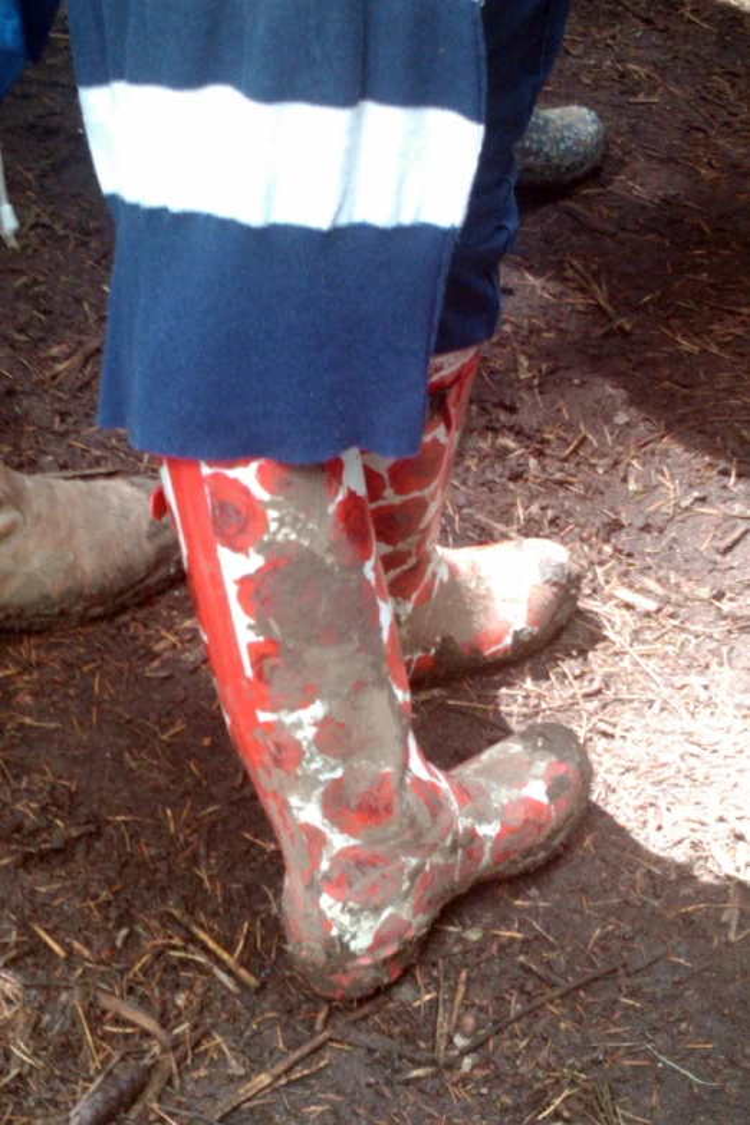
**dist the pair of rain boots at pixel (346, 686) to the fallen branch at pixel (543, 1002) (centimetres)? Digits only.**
25.6

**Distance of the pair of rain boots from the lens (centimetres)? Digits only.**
86.7

